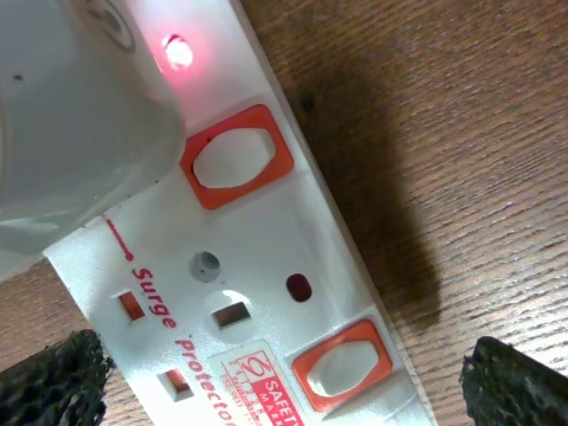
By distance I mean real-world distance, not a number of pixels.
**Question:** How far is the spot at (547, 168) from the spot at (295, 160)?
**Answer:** about 6.5 cm

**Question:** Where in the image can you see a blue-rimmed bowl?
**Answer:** not in this picture

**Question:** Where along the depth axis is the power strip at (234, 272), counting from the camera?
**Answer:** about 8.5 cm

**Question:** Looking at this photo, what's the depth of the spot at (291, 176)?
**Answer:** about 8.2 cm

